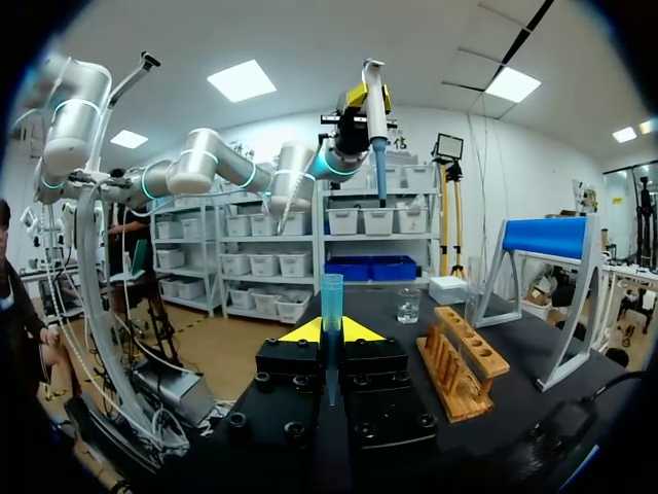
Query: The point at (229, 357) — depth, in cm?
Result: 145.8 cm.
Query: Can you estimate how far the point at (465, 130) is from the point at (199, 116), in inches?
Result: 145.0 in.
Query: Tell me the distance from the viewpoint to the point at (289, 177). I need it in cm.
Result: 47.5 cm.
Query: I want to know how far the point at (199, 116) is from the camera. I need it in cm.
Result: 227.7 cm.
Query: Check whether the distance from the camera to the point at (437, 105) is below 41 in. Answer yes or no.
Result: No.
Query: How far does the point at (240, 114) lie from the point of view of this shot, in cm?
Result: 246.3 cm.
